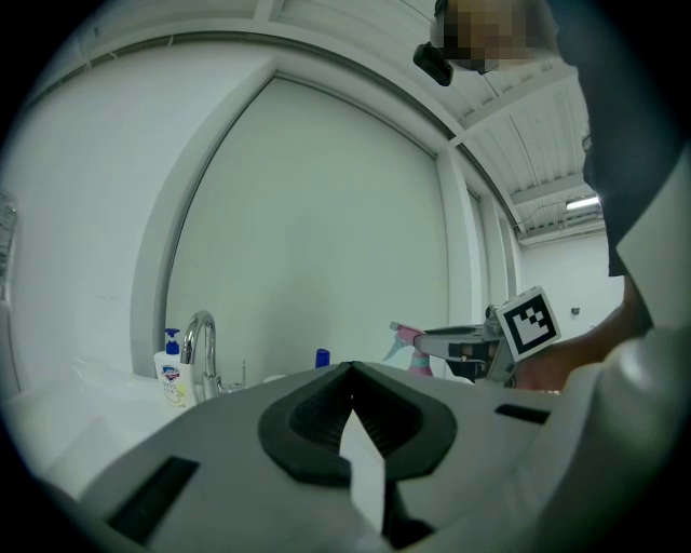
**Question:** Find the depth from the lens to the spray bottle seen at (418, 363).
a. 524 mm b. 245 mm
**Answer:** b. 245 mm

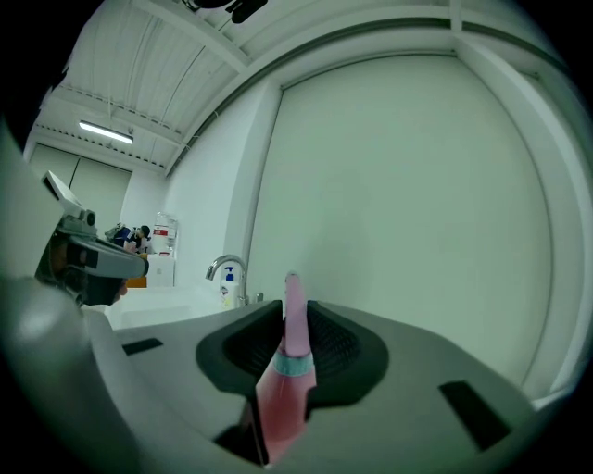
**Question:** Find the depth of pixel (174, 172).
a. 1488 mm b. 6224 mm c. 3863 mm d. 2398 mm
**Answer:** d. 2398 mm

